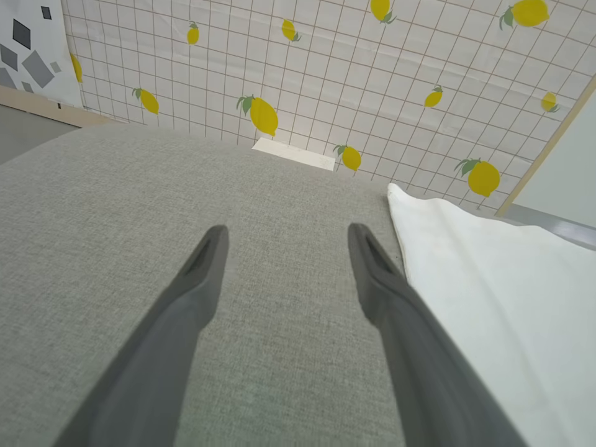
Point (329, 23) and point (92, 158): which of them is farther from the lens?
Point (329, 23).
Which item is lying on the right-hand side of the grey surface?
A white cloth
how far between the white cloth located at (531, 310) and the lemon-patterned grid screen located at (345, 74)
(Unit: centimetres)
64.4 cm.
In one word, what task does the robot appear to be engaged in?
Folding
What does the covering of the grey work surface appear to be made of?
Woven fabric
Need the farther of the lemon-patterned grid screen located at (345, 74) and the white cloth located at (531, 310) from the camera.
The lemon-patterned grid screen.
